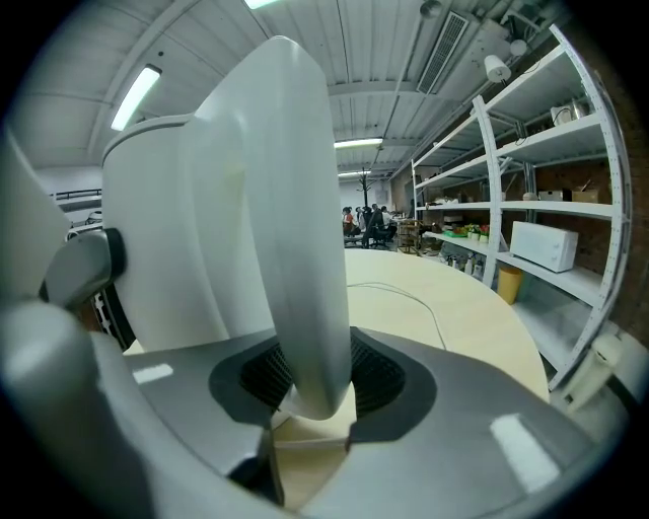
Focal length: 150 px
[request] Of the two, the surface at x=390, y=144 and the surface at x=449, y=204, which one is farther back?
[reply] I think the surface at x=390, y=144.
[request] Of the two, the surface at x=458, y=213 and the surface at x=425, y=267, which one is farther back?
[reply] I think the surface at x=458, y=213.
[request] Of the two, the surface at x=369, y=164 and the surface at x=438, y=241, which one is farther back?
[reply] I think the surface at x=369, y=164.
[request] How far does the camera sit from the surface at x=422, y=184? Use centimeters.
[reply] I'd say 226 cm.
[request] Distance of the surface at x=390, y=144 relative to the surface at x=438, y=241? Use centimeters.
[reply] I'd say 273 cm.
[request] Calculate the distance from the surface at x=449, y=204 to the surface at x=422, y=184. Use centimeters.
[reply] About 85 cm, straight-line.
